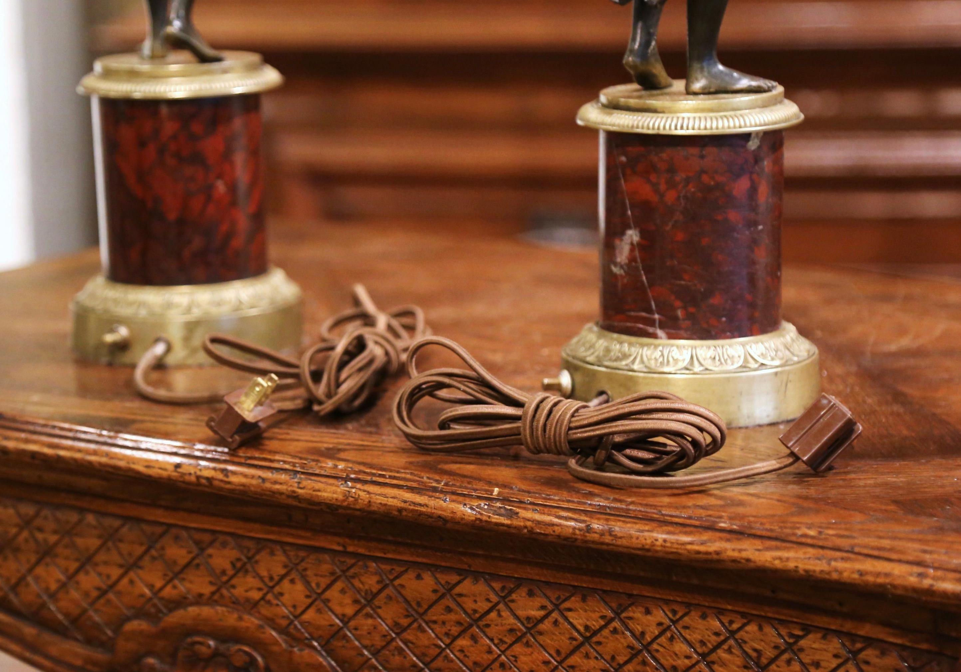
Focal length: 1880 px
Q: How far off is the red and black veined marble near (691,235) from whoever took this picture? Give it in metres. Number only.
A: 0.732
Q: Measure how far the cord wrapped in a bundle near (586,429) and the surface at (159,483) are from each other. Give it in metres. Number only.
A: 0.173
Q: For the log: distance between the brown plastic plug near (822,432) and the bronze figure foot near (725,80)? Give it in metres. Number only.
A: 0.148
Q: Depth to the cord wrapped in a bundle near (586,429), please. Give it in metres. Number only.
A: 0.691
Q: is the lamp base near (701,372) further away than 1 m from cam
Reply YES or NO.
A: NO
